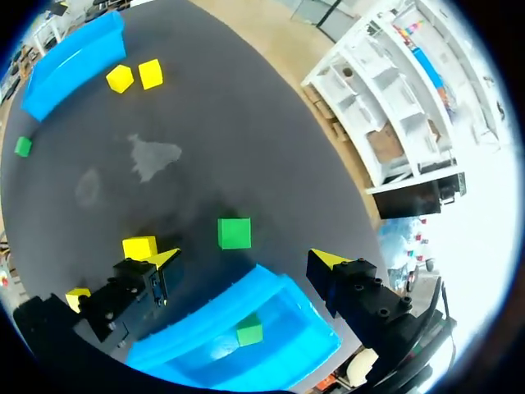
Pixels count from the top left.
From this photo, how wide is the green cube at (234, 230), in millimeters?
31 mm

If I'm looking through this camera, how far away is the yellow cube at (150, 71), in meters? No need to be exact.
0.16 m

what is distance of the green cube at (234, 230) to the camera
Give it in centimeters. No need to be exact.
16 cm

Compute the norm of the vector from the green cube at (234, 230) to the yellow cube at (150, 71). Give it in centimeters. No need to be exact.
23 cm

